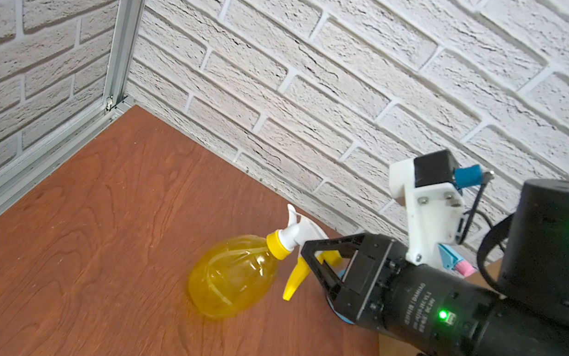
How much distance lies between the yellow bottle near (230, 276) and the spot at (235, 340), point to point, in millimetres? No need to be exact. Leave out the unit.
97
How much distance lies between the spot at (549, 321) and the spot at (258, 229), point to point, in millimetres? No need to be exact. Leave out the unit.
397
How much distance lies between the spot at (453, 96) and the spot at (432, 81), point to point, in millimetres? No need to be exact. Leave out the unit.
42
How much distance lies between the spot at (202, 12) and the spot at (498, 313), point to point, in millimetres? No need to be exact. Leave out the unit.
555
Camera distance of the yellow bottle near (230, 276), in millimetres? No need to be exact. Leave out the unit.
363
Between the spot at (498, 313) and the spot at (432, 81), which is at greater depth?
spot at (432, 81)
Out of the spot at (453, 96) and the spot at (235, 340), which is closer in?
spot at (235, 340)
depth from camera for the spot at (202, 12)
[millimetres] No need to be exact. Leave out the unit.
550
